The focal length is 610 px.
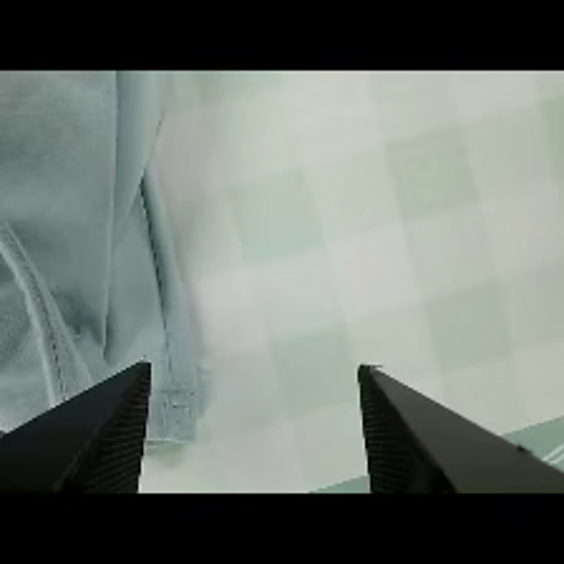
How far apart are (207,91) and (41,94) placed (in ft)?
0.241

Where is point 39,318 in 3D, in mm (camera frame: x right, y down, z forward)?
(-100, 12, 271)

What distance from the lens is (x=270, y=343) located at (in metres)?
0.297

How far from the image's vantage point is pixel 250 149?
0.287m

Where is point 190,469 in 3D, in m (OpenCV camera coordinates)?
(-0.036, 0.088, 0.300)

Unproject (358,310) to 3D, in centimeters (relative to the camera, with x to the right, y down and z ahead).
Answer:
(4.7, 0.9, 29.8)

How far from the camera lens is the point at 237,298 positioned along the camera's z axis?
29.3 cm

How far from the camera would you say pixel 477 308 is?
0.990 feet

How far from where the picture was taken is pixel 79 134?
10.35 inches

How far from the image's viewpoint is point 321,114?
11.30 inches

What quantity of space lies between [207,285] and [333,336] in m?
0.067

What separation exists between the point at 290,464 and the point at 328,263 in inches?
4.04

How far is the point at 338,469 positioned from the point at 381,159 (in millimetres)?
155

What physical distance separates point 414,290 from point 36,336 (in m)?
0.180

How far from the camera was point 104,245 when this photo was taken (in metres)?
0.277

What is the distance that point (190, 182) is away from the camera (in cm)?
28.6

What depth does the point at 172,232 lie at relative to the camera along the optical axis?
0.947 ft

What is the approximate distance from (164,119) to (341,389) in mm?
156
